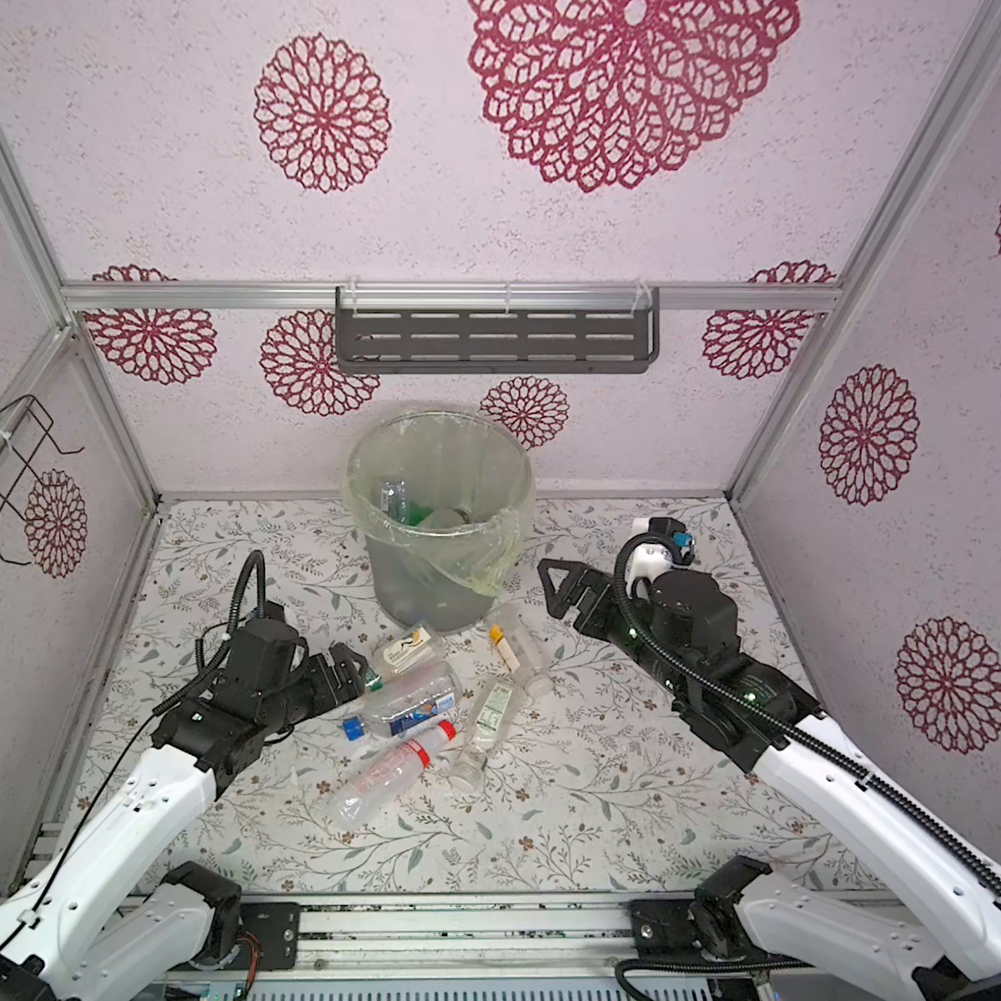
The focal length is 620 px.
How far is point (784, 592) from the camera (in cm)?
114.6
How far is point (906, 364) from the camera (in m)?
0.867
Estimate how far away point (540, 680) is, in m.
0.939
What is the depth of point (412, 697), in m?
0.959
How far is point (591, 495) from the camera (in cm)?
124.4
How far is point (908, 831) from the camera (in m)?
0.439
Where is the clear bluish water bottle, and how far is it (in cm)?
(394, 494), 93.7 cm
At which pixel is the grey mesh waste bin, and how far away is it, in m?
(440, 497), 1.056 m
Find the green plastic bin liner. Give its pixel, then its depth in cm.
(453, 493), 105.4 cm
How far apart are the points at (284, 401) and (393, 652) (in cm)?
50.0
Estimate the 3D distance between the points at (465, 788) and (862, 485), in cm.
75.6
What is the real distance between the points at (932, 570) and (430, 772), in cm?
72.7
